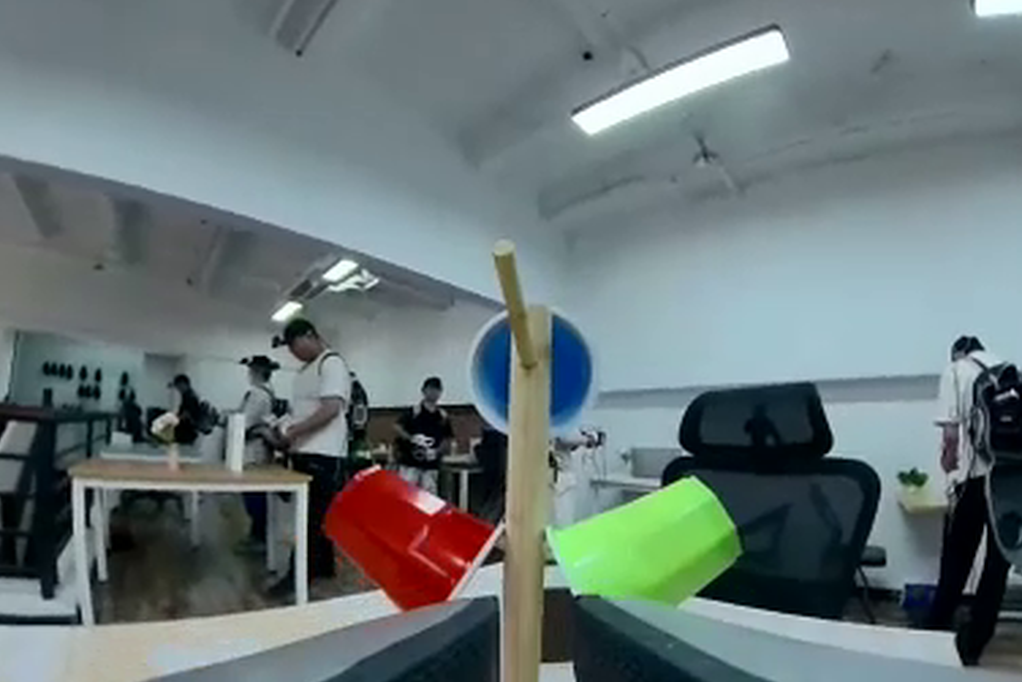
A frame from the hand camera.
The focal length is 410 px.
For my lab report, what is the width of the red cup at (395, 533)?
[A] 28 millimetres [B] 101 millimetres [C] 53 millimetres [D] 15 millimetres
[C] 53 millimetres
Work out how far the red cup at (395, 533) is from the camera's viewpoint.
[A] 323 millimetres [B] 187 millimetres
[B] 187 millimetres
